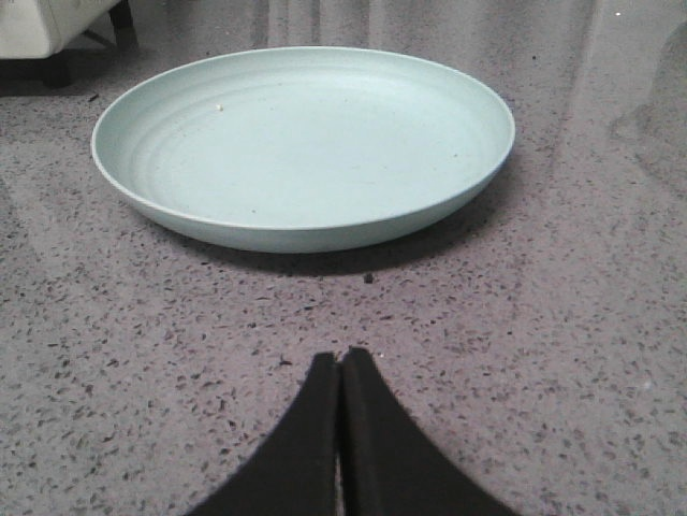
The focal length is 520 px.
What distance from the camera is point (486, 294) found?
0.642ft

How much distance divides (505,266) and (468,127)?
0.341ft

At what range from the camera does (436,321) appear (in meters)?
0.185

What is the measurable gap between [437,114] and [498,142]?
0.211 ft

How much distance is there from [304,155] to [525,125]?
0.135 meters

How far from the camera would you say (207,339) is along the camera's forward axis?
0.588ft

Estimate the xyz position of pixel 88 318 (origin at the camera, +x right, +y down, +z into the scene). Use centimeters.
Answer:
(-9.2, 2.5, 18.7)

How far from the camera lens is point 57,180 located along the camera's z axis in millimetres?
263

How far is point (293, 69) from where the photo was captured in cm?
34.1

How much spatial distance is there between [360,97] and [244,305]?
0.612 feet

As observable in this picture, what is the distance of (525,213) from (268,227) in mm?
121

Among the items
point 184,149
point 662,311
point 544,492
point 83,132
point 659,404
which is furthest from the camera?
point 83,132

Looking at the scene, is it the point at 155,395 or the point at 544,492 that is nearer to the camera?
the point at 544,492

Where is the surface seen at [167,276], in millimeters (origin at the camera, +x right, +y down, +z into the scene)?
(-70, 12, 204)

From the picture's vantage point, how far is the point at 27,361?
17.2 centimetres

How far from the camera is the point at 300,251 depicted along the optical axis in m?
0.195

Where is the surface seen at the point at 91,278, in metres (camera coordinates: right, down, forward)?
(-0.099, 0.012, 0.204)

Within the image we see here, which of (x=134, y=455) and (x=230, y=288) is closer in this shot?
(x=134, y=455)

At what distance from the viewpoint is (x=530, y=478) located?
0.460ft

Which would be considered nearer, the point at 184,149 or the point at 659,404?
the point at 659,404

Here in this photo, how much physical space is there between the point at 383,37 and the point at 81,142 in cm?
26.7

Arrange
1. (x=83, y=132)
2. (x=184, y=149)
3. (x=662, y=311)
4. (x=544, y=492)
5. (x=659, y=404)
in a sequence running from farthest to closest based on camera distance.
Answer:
(x=83, y=132) > (x=184, y=149) > (x=662, y=311) > (x=659, y=404) > (x=544, y=492)

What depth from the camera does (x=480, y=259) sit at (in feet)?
0.694
